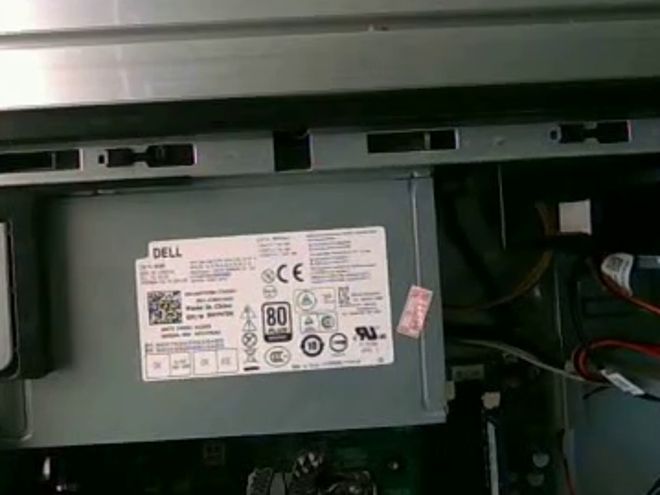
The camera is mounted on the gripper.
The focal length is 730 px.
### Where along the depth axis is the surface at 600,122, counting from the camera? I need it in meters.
0.229 meters

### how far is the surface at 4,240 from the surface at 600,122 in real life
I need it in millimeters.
180 millimeters

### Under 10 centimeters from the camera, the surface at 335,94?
no

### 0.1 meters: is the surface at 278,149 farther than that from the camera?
yes

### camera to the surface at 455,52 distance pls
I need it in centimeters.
39.4 centimeters

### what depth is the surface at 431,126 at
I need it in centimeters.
22.1 centimeters

